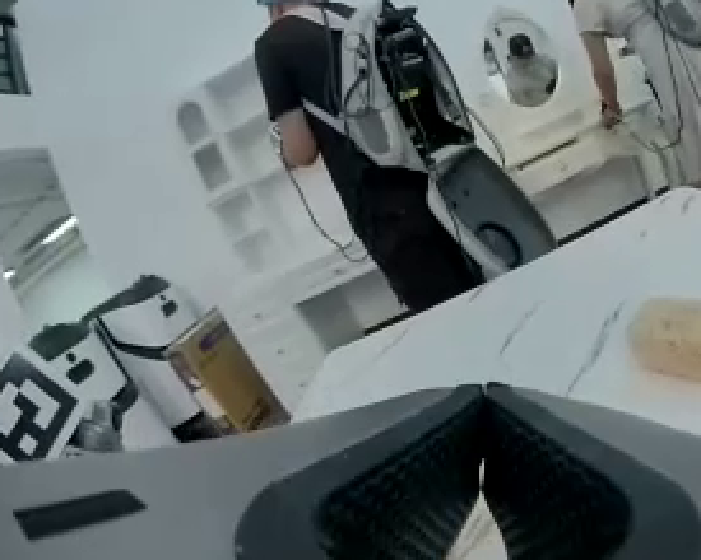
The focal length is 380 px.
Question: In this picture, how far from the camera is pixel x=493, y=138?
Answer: ~192.1 centimetres

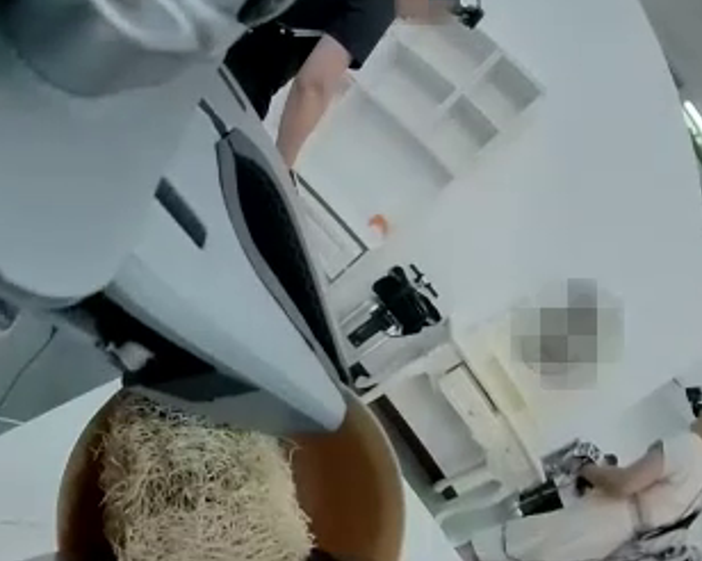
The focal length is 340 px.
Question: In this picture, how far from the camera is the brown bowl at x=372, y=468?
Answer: ~12.6 centimetres

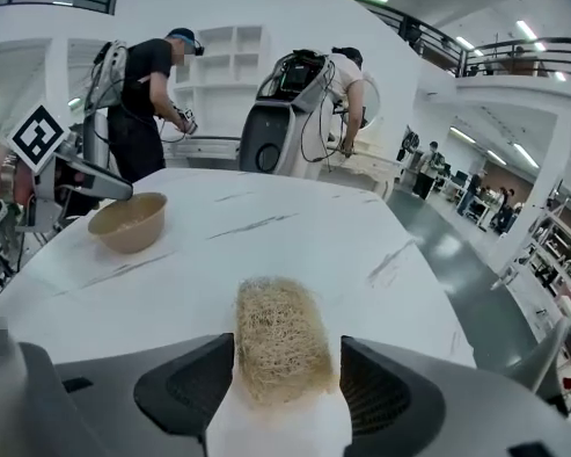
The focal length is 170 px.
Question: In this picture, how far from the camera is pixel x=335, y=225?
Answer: ~31.1 centimetres

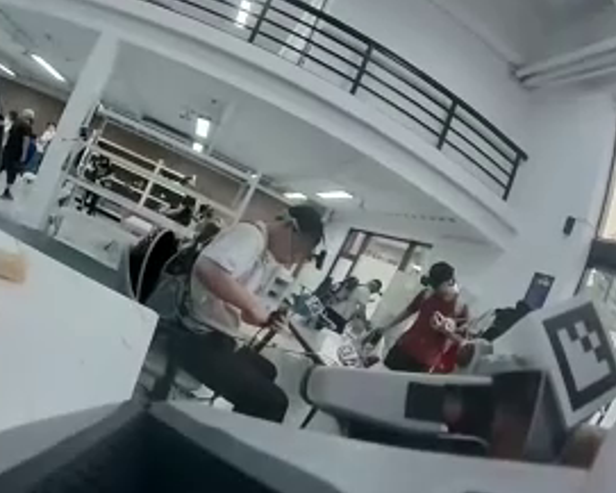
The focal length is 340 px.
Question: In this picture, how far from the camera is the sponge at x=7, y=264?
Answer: ~47.9 centimetres

